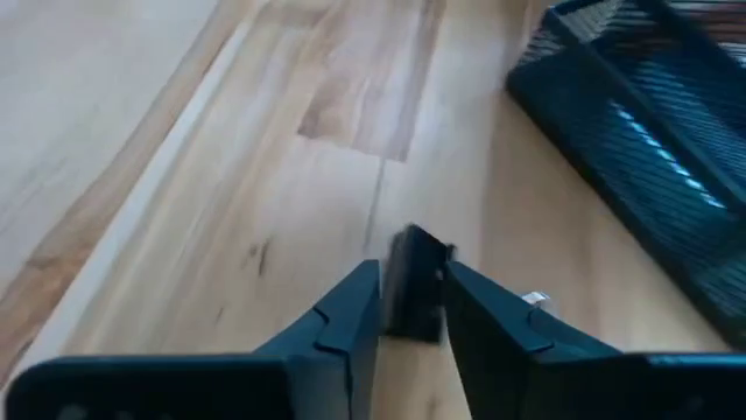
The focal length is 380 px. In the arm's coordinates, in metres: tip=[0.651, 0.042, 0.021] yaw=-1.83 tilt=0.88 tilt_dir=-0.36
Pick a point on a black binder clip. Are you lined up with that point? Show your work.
Black binder clip: at (416, 306)
Spot straight below the gripper: (411, 282)
Gap right in the picture ~ 0.001 m
Gap up in the picture ~ -0.007 m
Picture right, in the arm's axes = (cos(yaw), sin(yaw)) = (cos(-1.83), sin(-1.83)) = (-0.256, -0.967)
Picture up, in the arm's axes = (-sin(yaw), cos(yaw)) = (0.967, -0.256)
Move = gap right * picture right + gap up * picture up = 0.001 * (-0.256, -0.967) + (-0.007) * (0.967, -0.256) = (-0.007, 0.001) m
Goal = tip + move = (0.651, 0.042) + (-0.007, 0.001) = (0.644, 0.043) m
Distance to move = sqrt((-0.007)**2 + 0.001**2) = 0.007 m
Lined up (within 0.02 m)? 0.007 < 0.02, so yes
